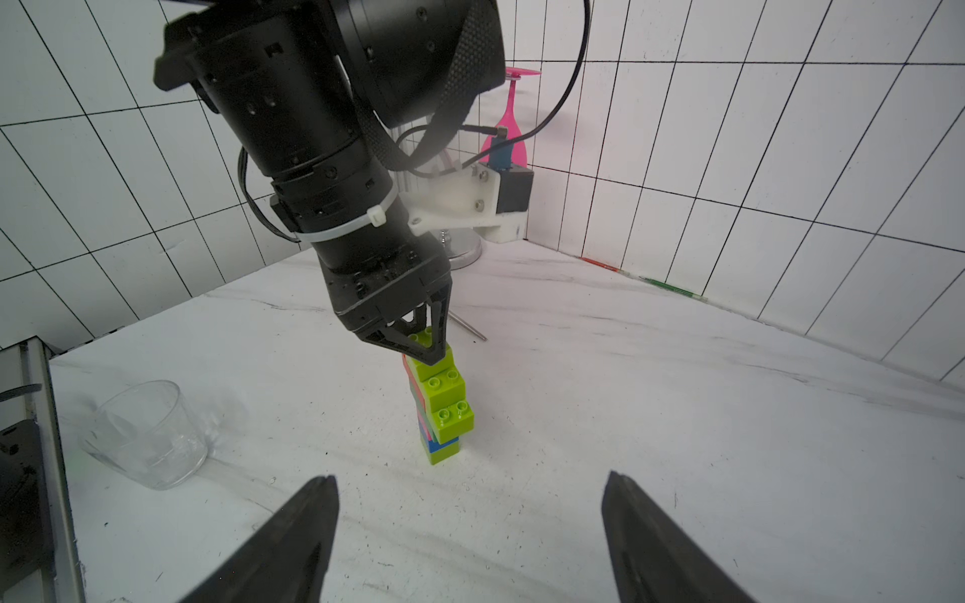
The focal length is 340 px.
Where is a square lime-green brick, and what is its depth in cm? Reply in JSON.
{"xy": [450, 421], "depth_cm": 26.6}
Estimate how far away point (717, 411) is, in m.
0.377
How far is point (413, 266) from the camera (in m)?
0.187
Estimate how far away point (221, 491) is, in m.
0.324
